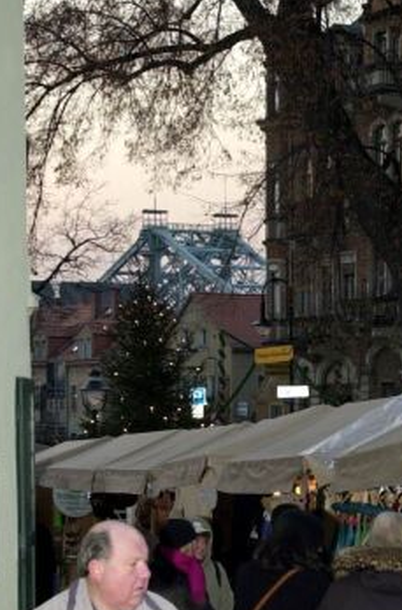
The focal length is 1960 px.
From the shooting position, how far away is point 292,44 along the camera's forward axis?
21.5 meters

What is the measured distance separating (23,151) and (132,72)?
9.67m

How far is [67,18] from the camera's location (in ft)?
73.4

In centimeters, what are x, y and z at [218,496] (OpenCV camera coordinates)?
(17, 185, 1888)

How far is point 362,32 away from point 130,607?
17268 millimetres

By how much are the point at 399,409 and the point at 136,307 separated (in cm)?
4714

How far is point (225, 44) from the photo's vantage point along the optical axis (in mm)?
22639

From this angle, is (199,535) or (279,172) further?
(279,172)

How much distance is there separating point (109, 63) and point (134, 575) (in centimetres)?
1688

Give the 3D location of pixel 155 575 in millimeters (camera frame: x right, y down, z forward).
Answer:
(-240, 1413, 10200)

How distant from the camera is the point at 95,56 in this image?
74.1ft

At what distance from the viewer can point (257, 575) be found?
8.83 metres

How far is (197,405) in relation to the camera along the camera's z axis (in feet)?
176

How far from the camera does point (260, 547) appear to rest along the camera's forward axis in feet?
29.2

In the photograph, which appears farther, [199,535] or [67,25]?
[67,25]

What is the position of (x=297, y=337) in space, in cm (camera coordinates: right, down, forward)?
(287, 96, 5846)

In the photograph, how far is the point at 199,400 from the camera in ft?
170

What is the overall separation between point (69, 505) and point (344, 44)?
20.1 ft

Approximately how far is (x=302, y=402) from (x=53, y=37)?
1298 inches

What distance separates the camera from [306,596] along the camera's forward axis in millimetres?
8688
